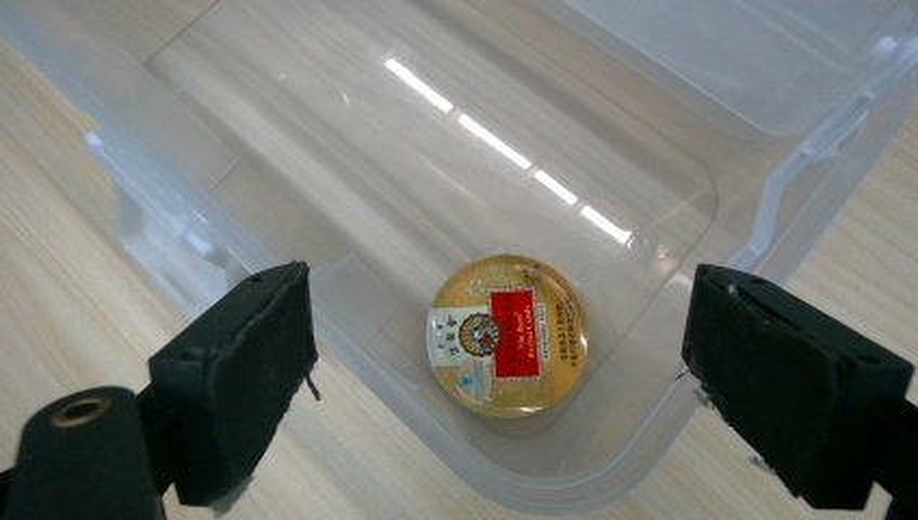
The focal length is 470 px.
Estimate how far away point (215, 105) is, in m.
0.27
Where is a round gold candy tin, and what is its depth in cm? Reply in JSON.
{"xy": [505, 319], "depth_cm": 19.8}
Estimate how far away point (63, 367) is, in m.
0.23
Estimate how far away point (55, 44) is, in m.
0.28
